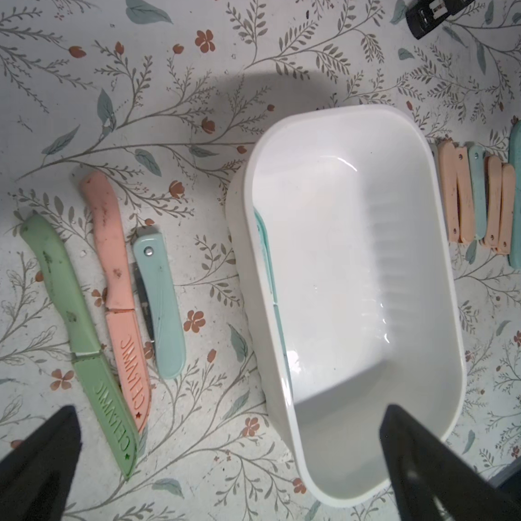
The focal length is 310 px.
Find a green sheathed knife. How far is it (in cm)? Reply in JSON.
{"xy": [38, 233], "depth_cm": 18.8}
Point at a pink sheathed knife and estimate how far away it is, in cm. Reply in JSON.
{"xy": [96, 190], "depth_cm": 19.7}
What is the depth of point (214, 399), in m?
0.237
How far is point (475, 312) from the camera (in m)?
0.348
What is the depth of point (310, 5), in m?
0.269
